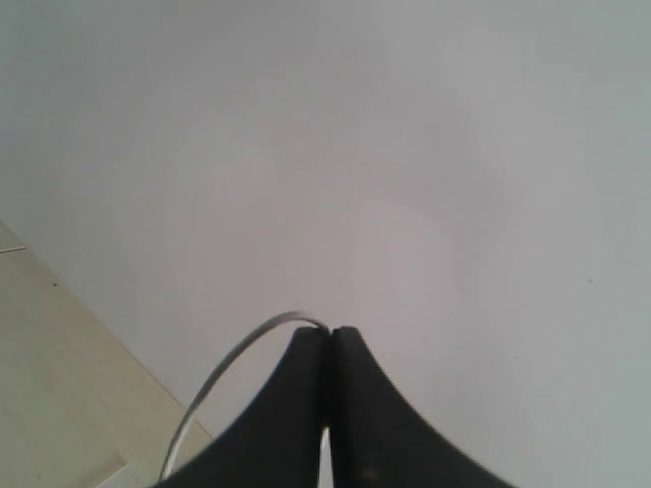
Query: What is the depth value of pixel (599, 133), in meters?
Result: Around 0.465 meters
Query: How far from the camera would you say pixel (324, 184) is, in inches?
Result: Around 24.7 inches
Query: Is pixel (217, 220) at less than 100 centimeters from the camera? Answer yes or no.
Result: Yes
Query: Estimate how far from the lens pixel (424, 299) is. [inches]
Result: Around 22.8 inches
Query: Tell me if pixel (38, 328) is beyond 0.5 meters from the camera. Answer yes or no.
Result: Yes
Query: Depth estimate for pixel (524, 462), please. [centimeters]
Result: Around 54.6 centimeters
